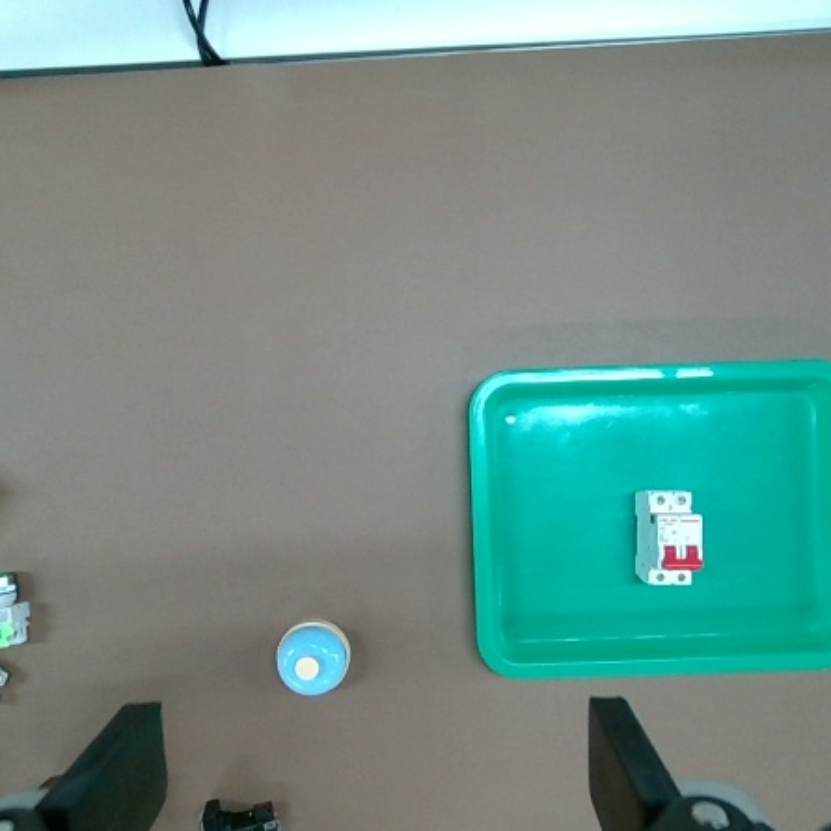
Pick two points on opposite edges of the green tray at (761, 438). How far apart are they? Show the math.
Actual size ≈ 26.3 cm
Opposite edges: (662, 365), (674, 672)
Size in pixels = sqrt((674 - 662)^2 + (672 - 365)^2) = 307 px
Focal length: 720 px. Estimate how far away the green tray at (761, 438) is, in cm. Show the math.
Depth = focal length * actual size / size in pixels = 720 * 26.3 / 307 = 61.7 cm
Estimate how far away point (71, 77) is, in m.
0.648
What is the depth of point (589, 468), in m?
0.642
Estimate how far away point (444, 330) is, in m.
0.644
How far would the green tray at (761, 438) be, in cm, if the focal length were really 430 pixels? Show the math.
Depth = focal length * actual size / size in pixels = 430 * 26.3 / 307 = 36.8 cm
